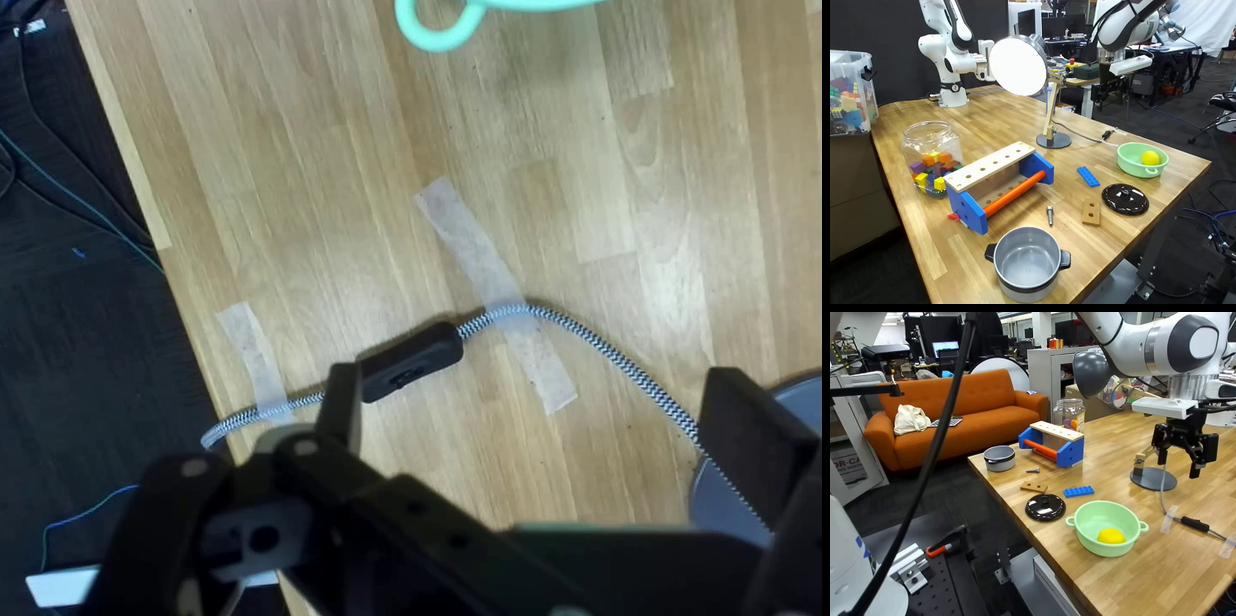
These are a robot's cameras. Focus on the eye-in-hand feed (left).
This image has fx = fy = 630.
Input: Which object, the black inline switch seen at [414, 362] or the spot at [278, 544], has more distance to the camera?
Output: the black inline switch seen at [414, 362]
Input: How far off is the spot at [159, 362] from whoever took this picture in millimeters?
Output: 1160 millimetres
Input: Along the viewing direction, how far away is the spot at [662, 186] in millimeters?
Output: 276 millimetres
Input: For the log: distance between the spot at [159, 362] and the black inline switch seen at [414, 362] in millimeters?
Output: 986 millimetres
